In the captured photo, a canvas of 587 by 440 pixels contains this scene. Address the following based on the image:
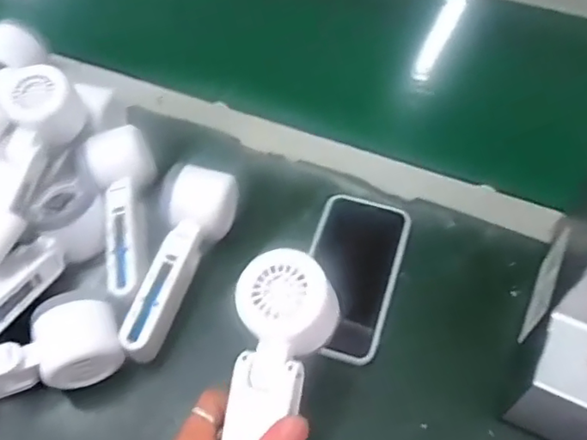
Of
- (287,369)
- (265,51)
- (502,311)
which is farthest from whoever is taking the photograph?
(265,51)

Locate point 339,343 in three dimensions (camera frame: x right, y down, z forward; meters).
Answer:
(0.035, 0.093, 0.439)

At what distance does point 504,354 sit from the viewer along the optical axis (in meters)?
0.446

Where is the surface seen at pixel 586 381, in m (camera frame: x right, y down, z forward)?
(0.179, 0.098, 0.357)

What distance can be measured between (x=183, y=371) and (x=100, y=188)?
0.544 feet

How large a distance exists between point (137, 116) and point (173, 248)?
0.597 feet

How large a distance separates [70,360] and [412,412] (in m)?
0.248

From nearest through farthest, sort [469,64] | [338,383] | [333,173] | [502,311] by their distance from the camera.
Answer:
[338,383] < [502,311] < [333,173] < [469,64]

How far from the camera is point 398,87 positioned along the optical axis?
0.888 m

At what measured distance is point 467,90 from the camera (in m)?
0.839

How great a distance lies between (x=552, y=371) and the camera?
14.23 inches

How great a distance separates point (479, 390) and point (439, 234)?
0.132 meters

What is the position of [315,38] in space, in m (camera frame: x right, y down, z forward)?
(0.035, -0.284, 0.908)

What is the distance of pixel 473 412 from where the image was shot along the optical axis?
42.3 centimetres

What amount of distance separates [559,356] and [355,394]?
0.456 ft

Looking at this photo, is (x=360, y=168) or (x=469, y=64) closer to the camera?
(x=360, y=168)

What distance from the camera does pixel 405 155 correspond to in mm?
946

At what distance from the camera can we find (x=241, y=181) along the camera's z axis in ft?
1.744

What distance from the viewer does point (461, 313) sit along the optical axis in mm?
467

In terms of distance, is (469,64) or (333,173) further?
(469,64)

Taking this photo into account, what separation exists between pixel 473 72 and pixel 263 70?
338mm

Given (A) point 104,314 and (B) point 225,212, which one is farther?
(B) point 225,212

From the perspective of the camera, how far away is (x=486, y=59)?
2.620ft
